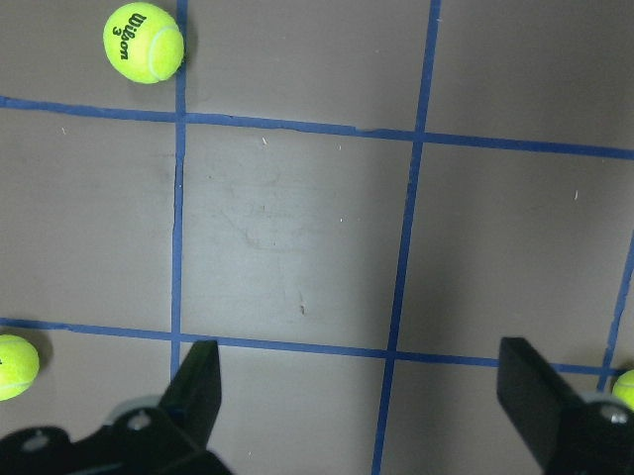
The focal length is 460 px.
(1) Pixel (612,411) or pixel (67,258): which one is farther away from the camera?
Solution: Pixel (67,258)
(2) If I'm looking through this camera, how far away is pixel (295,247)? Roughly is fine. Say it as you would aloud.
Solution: Forty-nine centimetres
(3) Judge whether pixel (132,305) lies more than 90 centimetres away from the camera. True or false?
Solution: False
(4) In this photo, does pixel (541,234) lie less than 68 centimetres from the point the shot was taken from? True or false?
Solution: True
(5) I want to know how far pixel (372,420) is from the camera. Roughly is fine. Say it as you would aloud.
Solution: Fifty-three centimetres
